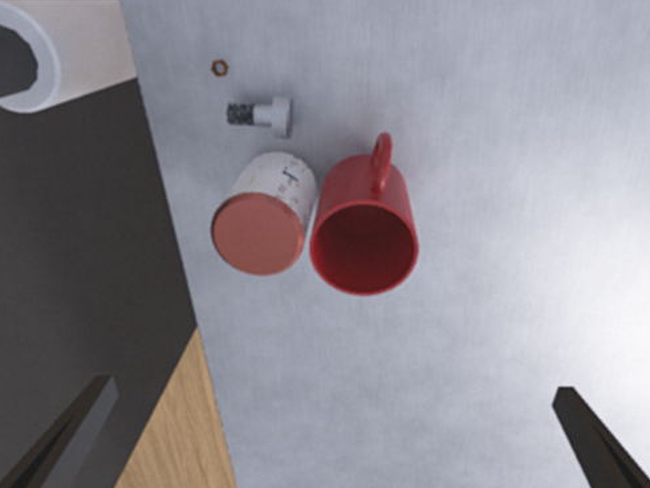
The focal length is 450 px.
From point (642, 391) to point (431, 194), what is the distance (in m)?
0.372

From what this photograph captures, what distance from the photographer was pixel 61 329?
2.495 ft

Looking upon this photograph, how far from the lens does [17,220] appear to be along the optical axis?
67.0 cm

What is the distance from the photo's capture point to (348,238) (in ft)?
1.463

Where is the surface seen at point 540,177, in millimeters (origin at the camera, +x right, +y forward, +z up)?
(204, 421, 64)

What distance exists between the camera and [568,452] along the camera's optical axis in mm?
597

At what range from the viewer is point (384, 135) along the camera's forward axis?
0.351 m

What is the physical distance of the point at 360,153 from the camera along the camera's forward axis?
42.4 cm

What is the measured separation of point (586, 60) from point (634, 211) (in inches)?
6.20

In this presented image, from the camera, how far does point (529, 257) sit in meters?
0.463

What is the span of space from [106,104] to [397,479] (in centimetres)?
84.9

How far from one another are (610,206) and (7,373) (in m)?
0.784

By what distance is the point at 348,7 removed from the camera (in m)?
0.367

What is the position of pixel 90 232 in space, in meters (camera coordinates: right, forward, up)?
(-0.429, 0.842, 0.022)
